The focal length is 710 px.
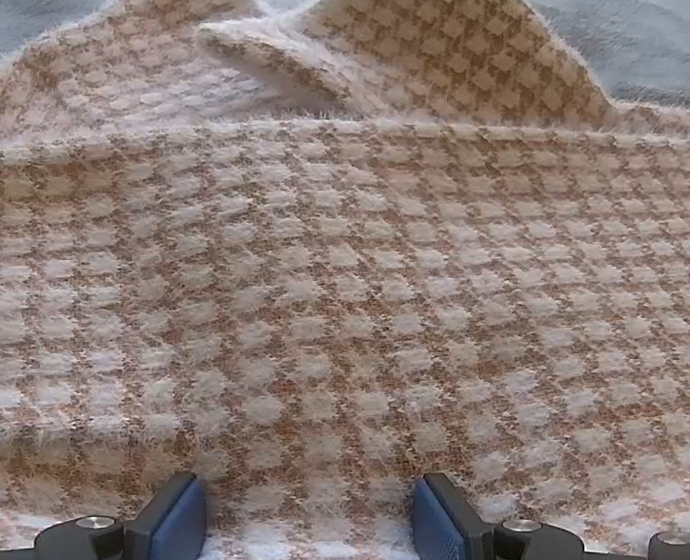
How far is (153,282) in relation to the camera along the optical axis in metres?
0.177

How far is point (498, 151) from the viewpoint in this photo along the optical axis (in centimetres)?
23.0

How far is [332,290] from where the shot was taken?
0.177 meters

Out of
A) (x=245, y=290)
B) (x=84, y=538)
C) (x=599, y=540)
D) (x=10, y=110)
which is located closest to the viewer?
(x=84, y=538)

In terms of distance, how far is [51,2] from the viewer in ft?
1.152

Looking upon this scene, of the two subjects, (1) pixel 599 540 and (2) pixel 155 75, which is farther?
(2) pixel 155 75

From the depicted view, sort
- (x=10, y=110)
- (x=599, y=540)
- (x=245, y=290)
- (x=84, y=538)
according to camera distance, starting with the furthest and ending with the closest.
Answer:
(x=10, y=110) > (x=245, y=290) > (x=599, y=540) > (x=84, y=538)

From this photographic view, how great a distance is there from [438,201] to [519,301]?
4.2cm

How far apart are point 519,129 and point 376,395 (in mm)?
123

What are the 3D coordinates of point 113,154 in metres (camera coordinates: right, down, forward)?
(-0.070, -0.039, 0.207)

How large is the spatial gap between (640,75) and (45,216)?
0.286 m

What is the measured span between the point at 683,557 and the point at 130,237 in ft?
0.513

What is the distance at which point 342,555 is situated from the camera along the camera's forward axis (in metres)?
0.133

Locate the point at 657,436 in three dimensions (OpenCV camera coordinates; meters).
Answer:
(0.077, 0.037, 0.160)

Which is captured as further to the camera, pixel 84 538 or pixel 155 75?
pixel 155 75

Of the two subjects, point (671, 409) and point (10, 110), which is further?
point (10, 110)

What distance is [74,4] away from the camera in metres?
0.348

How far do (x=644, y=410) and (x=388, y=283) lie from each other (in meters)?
0.074

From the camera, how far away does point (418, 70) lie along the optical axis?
26.6 centimetres

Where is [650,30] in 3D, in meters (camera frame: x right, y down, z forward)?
(0.185, -0.154, 0.385)

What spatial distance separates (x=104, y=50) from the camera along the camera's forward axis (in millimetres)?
267

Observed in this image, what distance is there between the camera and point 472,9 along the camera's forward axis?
0.269 metres

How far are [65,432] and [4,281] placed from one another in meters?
0.054
